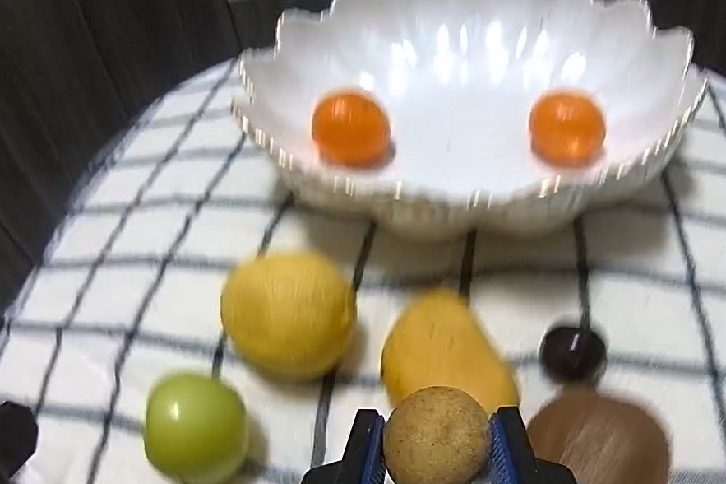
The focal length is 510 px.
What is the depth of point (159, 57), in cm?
88.6
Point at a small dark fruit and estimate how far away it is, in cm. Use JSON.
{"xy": [572, 354], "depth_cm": 20.4}
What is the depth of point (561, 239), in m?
0.27
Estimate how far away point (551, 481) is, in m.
0.09
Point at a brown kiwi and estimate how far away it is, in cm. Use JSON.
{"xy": [605, 457], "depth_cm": 14.8}
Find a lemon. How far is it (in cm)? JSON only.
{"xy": [289, 314], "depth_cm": 19.3}
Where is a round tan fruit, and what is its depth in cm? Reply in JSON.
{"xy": [436, 442], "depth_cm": 10.5}
